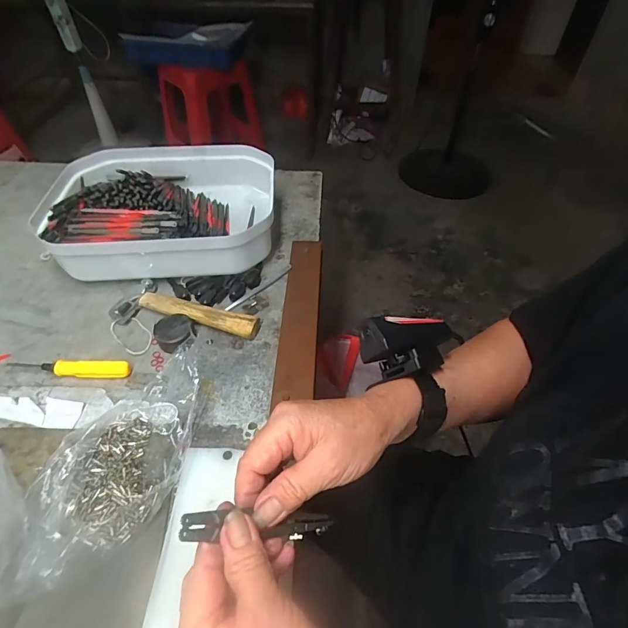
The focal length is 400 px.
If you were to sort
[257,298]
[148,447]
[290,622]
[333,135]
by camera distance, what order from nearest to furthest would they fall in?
[290,622] → [148,447] → [257,298] → [333,135]

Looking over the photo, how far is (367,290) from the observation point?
56.48 inches

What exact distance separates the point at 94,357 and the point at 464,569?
37.0cm

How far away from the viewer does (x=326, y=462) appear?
0.24m

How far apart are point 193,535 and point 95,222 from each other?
38.8 centimetres

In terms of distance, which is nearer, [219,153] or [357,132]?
[219,153]

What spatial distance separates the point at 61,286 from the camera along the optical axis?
18.73 inches

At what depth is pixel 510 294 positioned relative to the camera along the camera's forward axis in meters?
1.41

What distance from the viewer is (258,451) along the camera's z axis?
23.8 cm

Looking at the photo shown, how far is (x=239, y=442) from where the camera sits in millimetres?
343

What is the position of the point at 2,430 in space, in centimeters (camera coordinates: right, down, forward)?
(-27.5, 10.3, 35.1)

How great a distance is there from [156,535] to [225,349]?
176mm

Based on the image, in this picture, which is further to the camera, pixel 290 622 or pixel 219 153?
pixel 219 153

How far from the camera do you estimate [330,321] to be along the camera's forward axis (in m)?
1.28

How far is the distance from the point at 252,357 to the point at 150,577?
0.20 meters

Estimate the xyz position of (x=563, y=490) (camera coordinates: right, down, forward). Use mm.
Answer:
(123, 87, 196)

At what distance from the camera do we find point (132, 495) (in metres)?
0.31

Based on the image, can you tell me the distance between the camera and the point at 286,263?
502 mm

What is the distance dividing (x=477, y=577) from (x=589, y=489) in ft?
0.28

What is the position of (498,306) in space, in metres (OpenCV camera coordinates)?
(0.639, -0.027, 1.380)

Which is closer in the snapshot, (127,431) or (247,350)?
(127,431)

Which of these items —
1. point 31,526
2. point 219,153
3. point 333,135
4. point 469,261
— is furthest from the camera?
point 333,135

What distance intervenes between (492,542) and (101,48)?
7.904 feet
